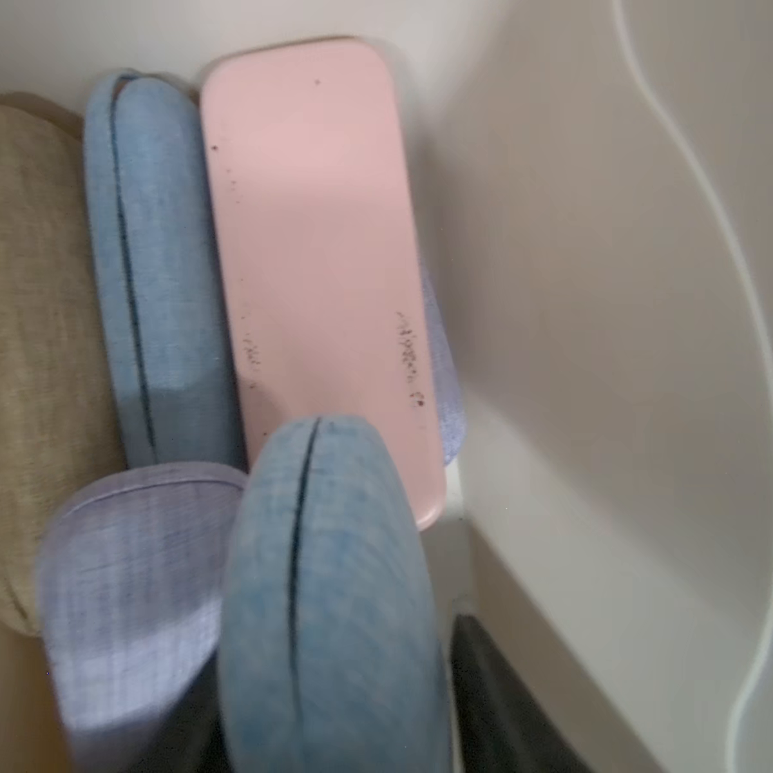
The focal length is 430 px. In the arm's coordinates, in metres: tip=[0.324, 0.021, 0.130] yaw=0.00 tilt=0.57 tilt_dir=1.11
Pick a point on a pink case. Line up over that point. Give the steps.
Pink case: at (322, 267)
Going straight down, the gripper lands at: (365, 634)
Error right in the image ≈ -0.001 m
Error up in the image ≈ 0.090 m
Image right, in the arm's axes = (cos(yaw), sin(yaw)) = (cos(0.00), sin(0.00)) = (1.000, 0.000)
Image up, in the arm's axes = (-sin(yaw), cos(yaw)) = (0.000, 1.000)
Move = error right × image right + error up × image up = -0.001 × (1.000, 0.000) + 0.090 × (0.000, 1.000) = (-0.001, 0.090) m
Goal = tip + move = (0.324, 0.021) + (-0.001, 0.090) = (0.323, 0.111) m
Length of the move = √((-0.001)² + 0.090²) = 0.090 m
Lined up before the move (within 0.02 m)? 0.090 ≥ 0.02, so no
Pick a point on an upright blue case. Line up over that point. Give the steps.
Upright blue case: at (329, 602)
Going straight down, the gripper lands at: (365, 634)
Error right in the image ≈ -0.014 m
Error up in the image ≈ 0.020 m
Image right, in the arm's axes = (cos(yaw), sin(yaw)) = (cos(0.00), sin(0.00)) = (1.000, 0.000)
Image up, in the arm's axes = (-sin(yaw), cos(yaw)) = (0.000, 1.000)
Move = error right × image right + error up × image up = -0.014 × (1.000, 0.000) + 0.020 × (0.000, 1.000) = (-0.014, 0.020) m
Goal = tip + move = (0.324, 0.021) + (-0.014, 0.020) = (0.310, 0.041) m
Length of the move = √((-0.014)² + 0.020²) = 0.024 m
Lined up before the move (within 0.02 m)? 0.024 ≥ 0.02, so no
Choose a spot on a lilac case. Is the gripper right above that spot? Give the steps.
Lilac case: at (127, 588)
Going straight down, the gripper lands at: (365, 634)
Error right in the image ≈ -0.053 m
Error up in the image ≈ 0.004 m
Image right, in the arm's axes = (cos(yaw), sin(yaw)) = (cos(0.00), sin(0.00)) = (1.000, 0.000)
Image up, in the arm's axes = (-sin(yaw), cos(yaw)) = (0.000, 1.000)
Move = error right × image right + error up × image up = -0.053 × (1.000, 0.000) + 0.004 × (0.000, 1.000) = (-0.053, 0.004) m
Goal = tip + move = (0.324, 0.021) + (-0.053, 0.004) = (0.271, 0.025) m
Length of the move = √((-0.053)² + 0.004²) = 0.053 m
Lined up (within 0.02 m)? 0.053 ≥ 0.02, so no
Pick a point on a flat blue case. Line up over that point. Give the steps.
Flat blue case: at (156, 267)
Going straight down, the gripper lands at: (365, 634)
Error right in the image ≈ -0.053 m
Error up in the image ≈ 0.086 m
Image right, in the arm's axes = (cos(yaw), sin(yaw)) = (cos(0.00), sin(0.00)) = (1.000, 0.000)
Image up, in the arm's axes = (-sin(yaw), cos(yaw)) = (0.000, 1.000)
Move = error right × image right + error up × image up = -0.053 × (1.000, 0.000) + 0.086 × (0.000, 1.000) = (-0.053, 0.086) m
Goal = tip + move = (0.324, 0.021) + (-0.053, 0.086) = (0.271, 0.107) m
Length of the move = √((-0.053)² + 0.086²) = 0.101 m
Lined up before the move (within 0.02 m)? 0.101 ≥ 0.02, so no
